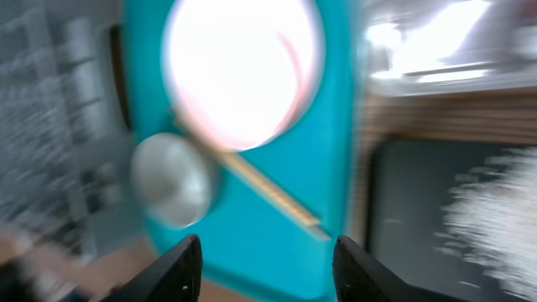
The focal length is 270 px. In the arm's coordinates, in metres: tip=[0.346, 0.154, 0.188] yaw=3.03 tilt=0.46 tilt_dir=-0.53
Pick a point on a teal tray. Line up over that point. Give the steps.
Teal tray: at (265, 259)
Where the gripper would land: (349, 142)
Error right in the image ≈ -0.092 m
Error up in the image ≈ -0.161 m
Image right, in the arm's axes = (cos(yaw), sin(yaw)) = (cos(3.03), sin(3.03)) = (-0.994, 0.111)
Image up, in the arm's axes = (-sin(yaw), cos(yaw)) = (-0.111, -0.994)
Move = error right * image right + error up * image up = -0.092 * (-0.994, 0.111) + (-0.161) * (-0.111, -0.994) = (0.109, 0.150) m
Target = tip + move = (0.346, 0.154) + (0.109, 0.150) = (0.455, 0.304) m
Length of the move = sqrt(0.109^2 + 0.150^2) = 0.185 m
Already lined up (within 0.02 m)? 0.185 >= 0.02, so no
